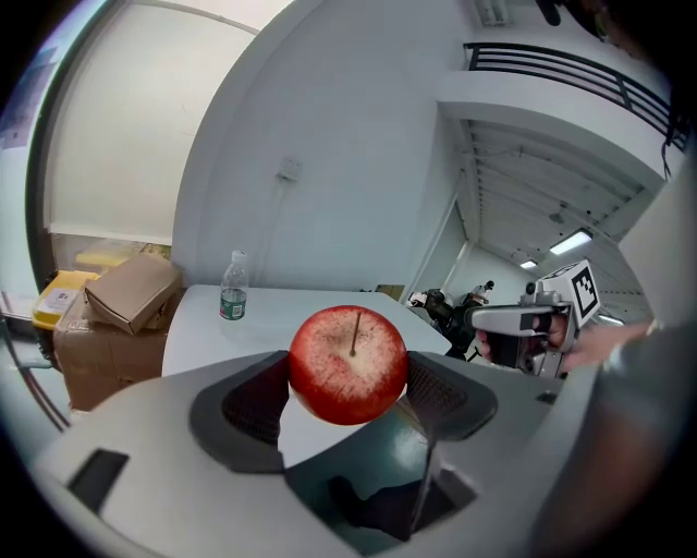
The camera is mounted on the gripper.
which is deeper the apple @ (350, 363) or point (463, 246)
Checking the apple @ (350, 363) against point (463, 246), the farther from the camera turns out to be point (463, 246).
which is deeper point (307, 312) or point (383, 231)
Checking point (307, 312) against point (383, 231), the farther from the camera turns out to be point (383, 231).
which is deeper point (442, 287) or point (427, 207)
Checking point (442, 287) against point (427, 207), the farther from the camera turns out to be point (442, 287).
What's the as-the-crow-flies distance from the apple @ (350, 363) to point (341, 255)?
Taking depth into account, the apple @ (350, 363) and point (341, 255) are 94.4 centimetres apart.
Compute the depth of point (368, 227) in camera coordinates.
Point (368, 227) sits 104.1 centimetres from the camera.
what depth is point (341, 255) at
The depth of point (341, 255) is 100.1 centimetres.
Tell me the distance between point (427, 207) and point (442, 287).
The distance from point (427, 207) to point (442, 287) is 452.7 centimetres.
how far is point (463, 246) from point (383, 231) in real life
A string stretched from point (383, 231) to point (463, 246) would measure 527.6 centimetres.
